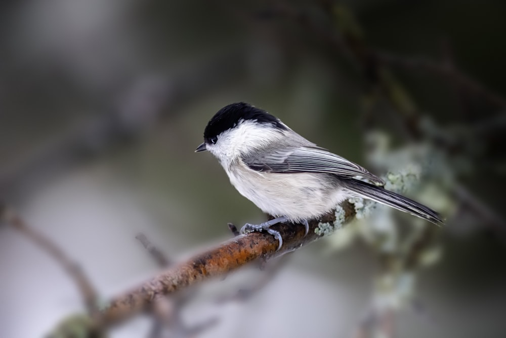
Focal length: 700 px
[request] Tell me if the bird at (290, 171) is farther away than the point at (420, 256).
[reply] no
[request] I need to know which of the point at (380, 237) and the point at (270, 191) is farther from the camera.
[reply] the point at (380, 237)
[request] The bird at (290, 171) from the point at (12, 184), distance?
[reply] 185 millimetres
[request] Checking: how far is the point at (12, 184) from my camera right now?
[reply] 409 millimetres
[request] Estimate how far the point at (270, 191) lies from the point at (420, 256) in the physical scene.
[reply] 128 millimetres
